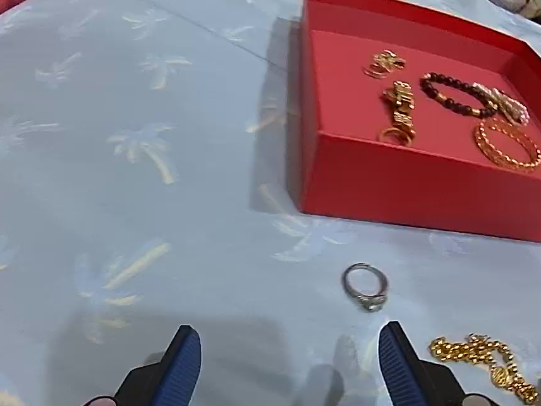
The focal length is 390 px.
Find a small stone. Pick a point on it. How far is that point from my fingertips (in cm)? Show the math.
Where the fingertips would meet: pixel (286, 329), depth ≈ 13.1 cm
Small stone: pixel (365, 286), depth ≈ 16.9 cm
Forward = object depth - fingertip depth = 16.9 - 13.1 = 3.8 cm
Right of the fingertips ≈ 3.5 cm
Down from the fingertips ≈ -0.9 cm
Straight-line distance = √(forward² + right² + down²) = √(3.8² + 3.5² + (-0.9)²) = 5.2 cm
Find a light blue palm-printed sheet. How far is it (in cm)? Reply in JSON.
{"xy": [46, 171], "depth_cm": 18.3}
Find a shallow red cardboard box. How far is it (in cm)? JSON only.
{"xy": [464, 204], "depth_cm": 18.1}
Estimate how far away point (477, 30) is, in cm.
32.2
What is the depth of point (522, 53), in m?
0.326
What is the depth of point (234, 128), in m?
0.225
